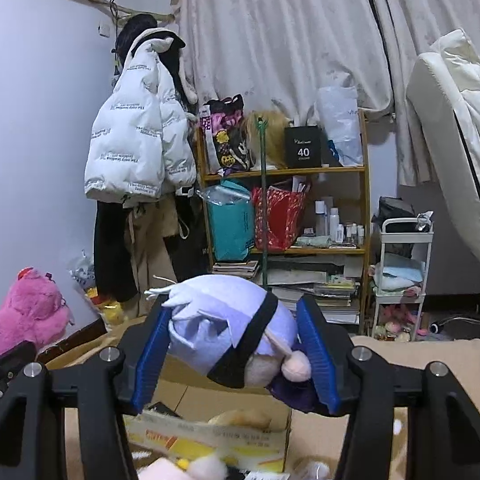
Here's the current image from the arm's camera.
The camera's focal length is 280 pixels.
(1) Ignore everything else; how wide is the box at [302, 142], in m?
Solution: 0.143
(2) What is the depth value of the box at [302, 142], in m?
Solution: 1.023
